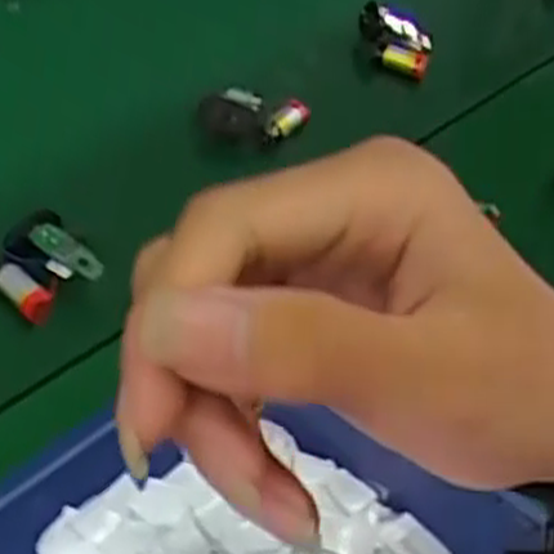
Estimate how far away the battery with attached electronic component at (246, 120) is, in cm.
58.0
